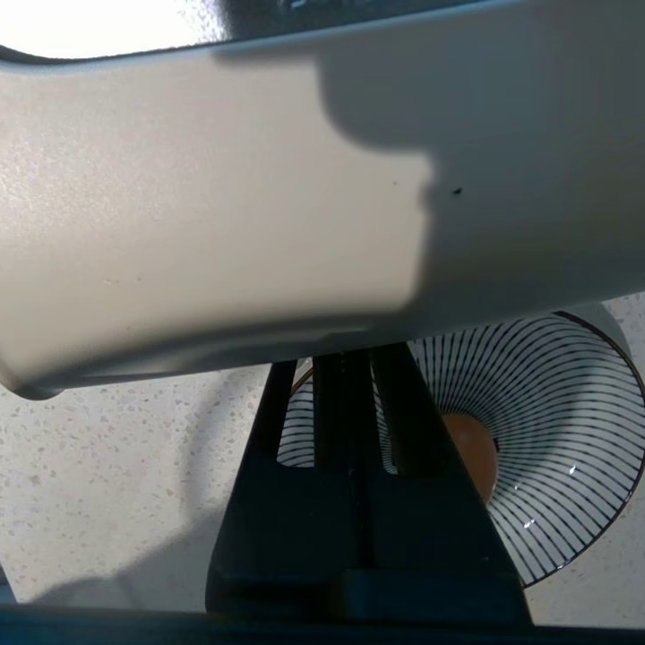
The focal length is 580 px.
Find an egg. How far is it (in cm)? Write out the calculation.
Pixel: (469, 435)
Edge pixels: (460, 414), (494, 486)
Span in the image = sqrt((494 - 460)^2 + (486 - 414)^2) = 80 px
True span: about 3.4 cm
Distance from the camera = focal length * true span / span in the image = 580 * 3.4 / 80 = 24.6 cm
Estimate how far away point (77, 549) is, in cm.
30.8
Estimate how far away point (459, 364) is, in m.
0.258
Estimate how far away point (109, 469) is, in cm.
28.4
